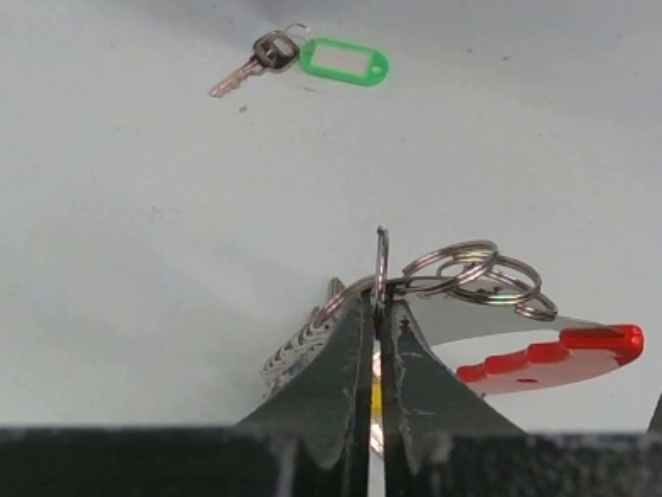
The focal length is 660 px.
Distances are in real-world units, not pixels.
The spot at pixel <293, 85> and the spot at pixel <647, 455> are 34.0 centimeters apart.
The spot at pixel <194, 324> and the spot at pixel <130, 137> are 10.9 centimeters apart.
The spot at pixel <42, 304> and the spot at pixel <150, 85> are 12.8 centimeters apart.
